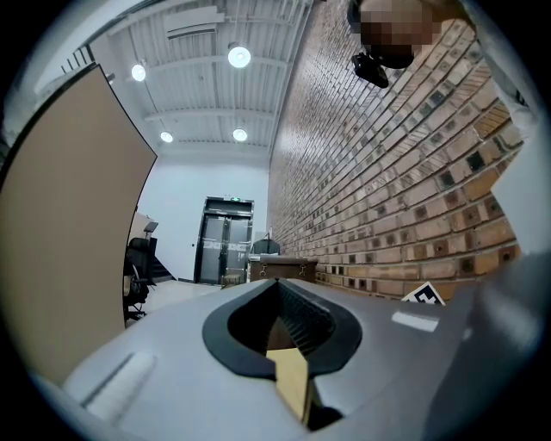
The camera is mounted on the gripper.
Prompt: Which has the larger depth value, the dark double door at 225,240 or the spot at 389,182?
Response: the dark double door at 225,240

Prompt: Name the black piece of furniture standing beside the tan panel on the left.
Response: An office chair

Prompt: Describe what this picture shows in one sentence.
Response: A fisheye view from a gripper shows a grey surface up close, with a tall brick wall on the right, a tan panel on the left, and a white-walled room with dark doors and ceiling lights beyond.

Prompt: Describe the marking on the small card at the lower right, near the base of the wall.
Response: A black-and-white square marker pattern

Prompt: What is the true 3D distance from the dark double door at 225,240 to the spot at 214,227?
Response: 0.61 m

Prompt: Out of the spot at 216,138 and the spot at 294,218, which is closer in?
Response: the spot at 294,218

